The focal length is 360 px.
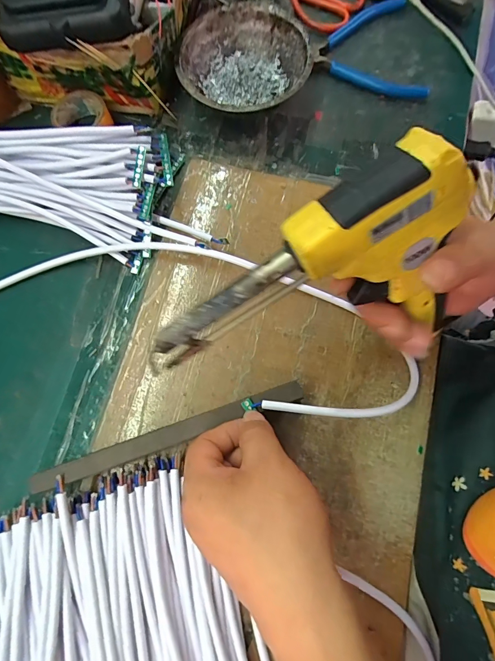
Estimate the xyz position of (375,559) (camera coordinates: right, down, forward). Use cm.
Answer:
(9.6, 17.2, 26.0)

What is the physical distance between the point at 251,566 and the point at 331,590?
4.0 cm

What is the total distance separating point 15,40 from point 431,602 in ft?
1.781

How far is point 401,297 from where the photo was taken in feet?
0.710

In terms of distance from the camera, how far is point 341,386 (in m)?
0.297

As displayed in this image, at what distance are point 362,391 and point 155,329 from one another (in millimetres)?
184

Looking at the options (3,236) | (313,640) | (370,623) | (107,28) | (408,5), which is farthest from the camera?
(408,5)

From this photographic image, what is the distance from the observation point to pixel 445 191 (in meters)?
0.163

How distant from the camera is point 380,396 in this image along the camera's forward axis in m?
0.293

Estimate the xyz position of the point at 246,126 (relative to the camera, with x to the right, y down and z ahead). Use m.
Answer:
(-0.001, -0.207, 0.373)

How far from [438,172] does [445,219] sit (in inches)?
1.23

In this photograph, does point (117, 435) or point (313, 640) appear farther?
point (117, 435)

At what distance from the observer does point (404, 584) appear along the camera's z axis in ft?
0.836

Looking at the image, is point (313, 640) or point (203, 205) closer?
point (313, 640)

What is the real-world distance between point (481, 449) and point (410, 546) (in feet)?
0.299

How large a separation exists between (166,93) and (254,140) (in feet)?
0.335

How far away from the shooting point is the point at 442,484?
248 millimetres

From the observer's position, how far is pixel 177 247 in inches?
12.65

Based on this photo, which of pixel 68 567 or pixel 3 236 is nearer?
pixel 68 567

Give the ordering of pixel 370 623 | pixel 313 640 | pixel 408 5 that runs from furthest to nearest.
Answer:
pixel 408 5
pixel 370 623
pixel 313 640

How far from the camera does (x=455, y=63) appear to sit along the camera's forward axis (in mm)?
385

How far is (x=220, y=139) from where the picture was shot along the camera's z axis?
1.217 ft

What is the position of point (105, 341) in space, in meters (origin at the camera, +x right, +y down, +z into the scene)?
(-0.124, 0.010, 0.319)
